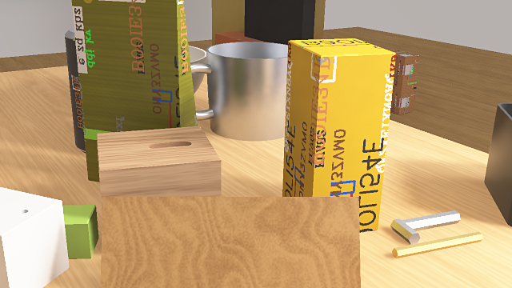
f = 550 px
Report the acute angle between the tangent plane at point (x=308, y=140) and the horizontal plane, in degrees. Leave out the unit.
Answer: 90
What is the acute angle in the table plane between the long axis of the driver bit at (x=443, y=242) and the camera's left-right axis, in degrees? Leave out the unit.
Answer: 20
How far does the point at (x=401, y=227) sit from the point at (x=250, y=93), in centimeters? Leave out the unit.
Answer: 22
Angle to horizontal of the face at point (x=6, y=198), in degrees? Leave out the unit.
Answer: 0
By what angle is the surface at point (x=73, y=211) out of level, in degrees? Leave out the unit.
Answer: 0
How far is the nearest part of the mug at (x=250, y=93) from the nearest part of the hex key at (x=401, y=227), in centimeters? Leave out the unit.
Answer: 20
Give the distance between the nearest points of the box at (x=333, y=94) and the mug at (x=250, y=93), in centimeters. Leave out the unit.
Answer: 13
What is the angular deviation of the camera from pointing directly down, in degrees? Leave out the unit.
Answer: 70
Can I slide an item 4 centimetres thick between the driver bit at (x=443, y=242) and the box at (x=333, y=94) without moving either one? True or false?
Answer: false
